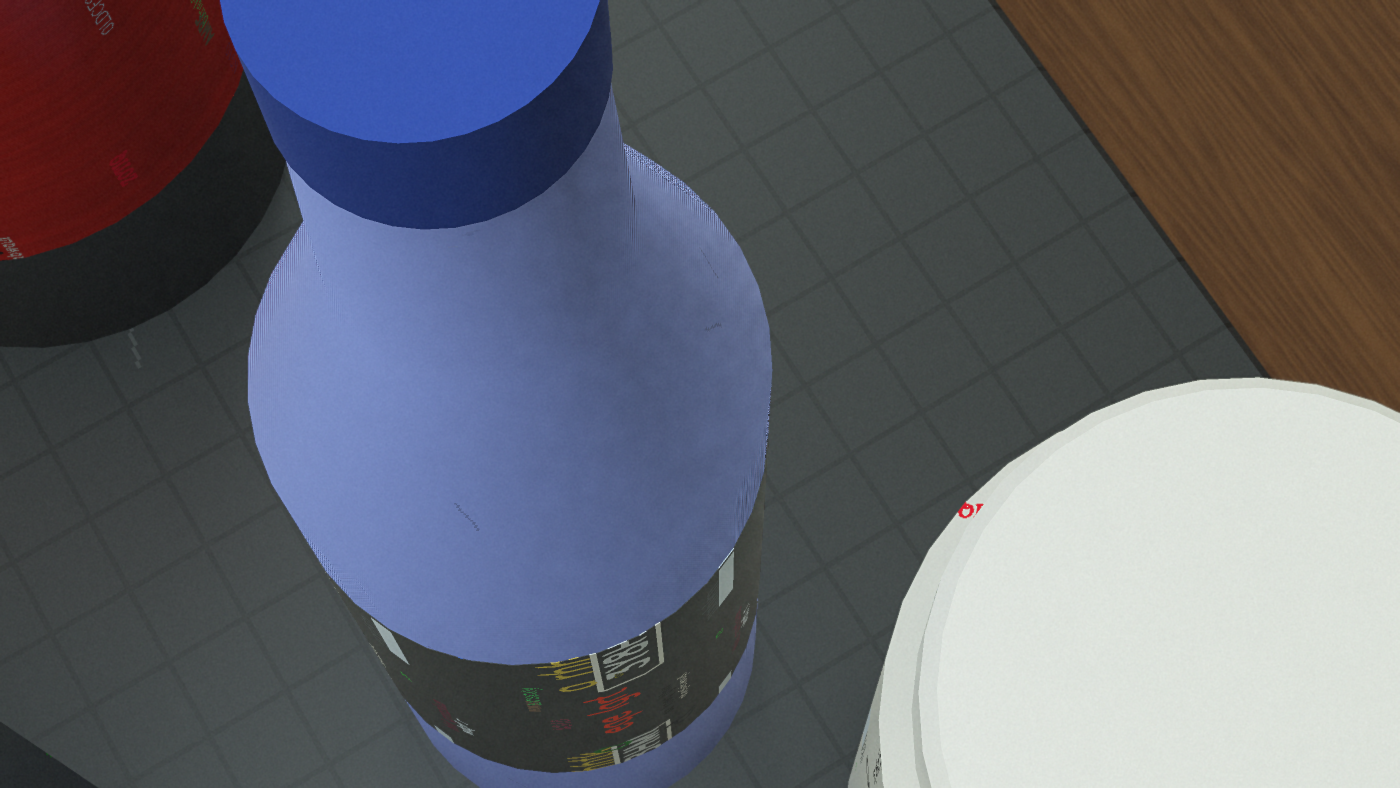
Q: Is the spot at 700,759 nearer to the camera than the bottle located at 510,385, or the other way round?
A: the bottle located at 510,385
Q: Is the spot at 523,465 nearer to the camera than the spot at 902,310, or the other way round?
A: the spot at 523,465
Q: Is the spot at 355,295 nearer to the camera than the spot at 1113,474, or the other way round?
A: the spot at 355,295
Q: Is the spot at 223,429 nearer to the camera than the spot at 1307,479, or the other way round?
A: the spot at 1307,479
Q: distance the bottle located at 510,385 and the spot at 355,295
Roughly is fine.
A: 20 mm
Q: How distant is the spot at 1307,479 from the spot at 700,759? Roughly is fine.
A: 137 mm
